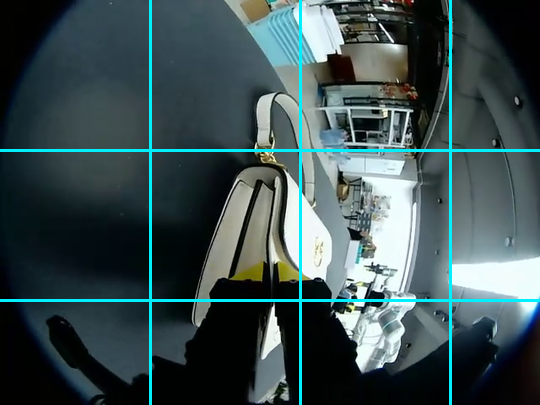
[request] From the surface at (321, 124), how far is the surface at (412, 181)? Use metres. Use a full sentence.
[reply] Between the surface at (321, 124) and the surface at (412, 181), the distance is 3.95 metres.
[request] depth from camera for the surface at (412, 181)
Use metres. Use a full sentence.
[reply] The z-distance from the camera to the surface at (412, 181) is 4.53 metres.
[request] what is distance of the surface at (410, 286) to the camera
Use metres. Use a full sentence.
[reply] Seen from the camera, the surface at (410, 286) lies at a depth of 3.87 metres.
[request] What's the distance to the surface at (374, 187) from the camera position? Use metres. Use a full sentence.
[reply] The surface at (374, 187) sits 5.67 metres from the camera.
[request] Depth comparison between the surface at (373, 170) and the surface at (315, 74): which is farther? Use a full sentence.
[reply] Looking at the surface at (373, 170) and the surface at (315, 74), the one further back is the surface at (373, 170).
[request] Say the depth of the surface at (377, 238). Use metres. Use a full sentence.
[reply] The depth at the surface at (377, 238) is 5.20 metres.
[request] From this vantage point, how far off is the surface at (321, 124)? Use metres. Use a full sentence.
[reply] The camera sees the surface at (321, 124) at a depth of 3.39 metres.
